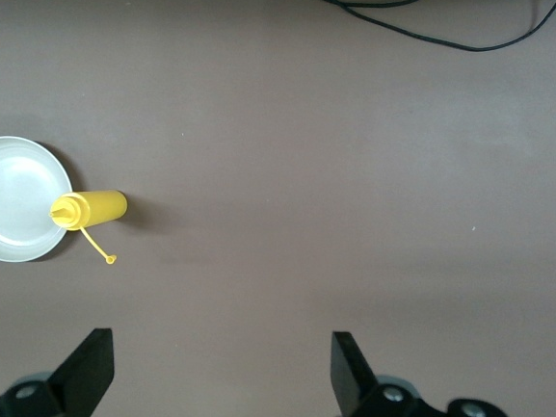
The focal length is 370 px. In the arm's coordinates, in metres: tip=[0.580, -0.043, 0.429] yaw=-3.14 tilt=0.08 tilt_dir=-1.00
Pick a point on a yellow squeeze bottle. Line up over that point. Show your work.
Yellow squeeze bottle: pixel (75, 211)
Where the gripper would land: (252, 228)
Error right in the picture ≈ -0.209 m
Error up in the picture ≈ 0.039 m
Picture right, in the arm's axes = (cos(yaw), sin(yaw)) = (cos(-3.14), sin(-3.14)) = (-1.000, -0.002)
Picture up, in the arm's axes = (-sin(yaw), cos(yaw)) = (0.002, -1.000)
Move = error right × picture right + error up × picture up = -0.209 × (-1.000, -0.002) + 0.039 × (0.002, -1.000) = (0.209, -0.039) m
Goal = tip + move = (0.580, -0.043) + (0.209, -0.039) = (0.789, -0.082) m
Distance to move = √(0.209² + (-0.039)²) = 0.213 m
Lined up already (within 0.02 m)? 0.213 ≥ 0.02, so no
